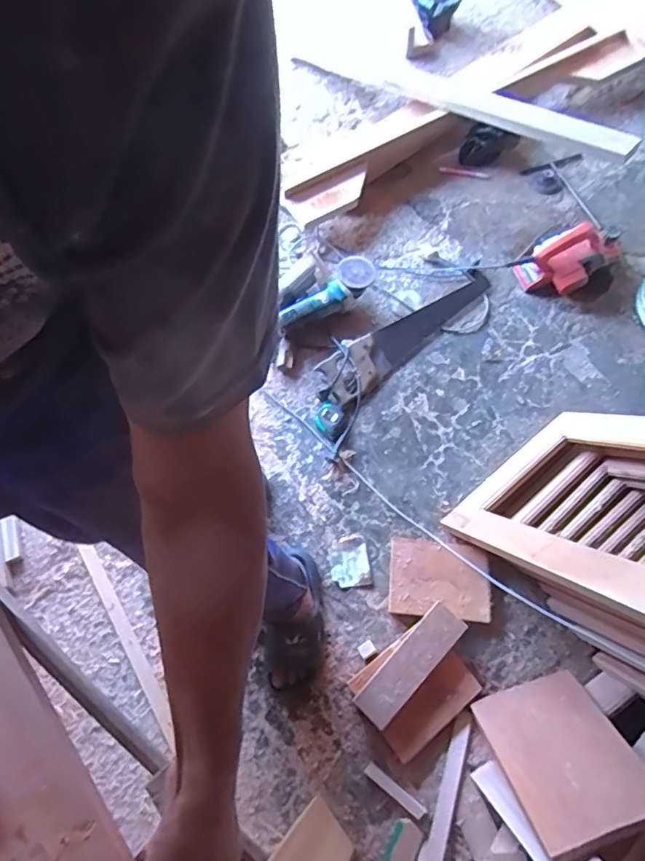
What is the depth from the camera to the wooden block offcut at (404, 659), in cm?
105.7
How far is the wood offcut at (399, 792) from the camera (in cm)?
102.1
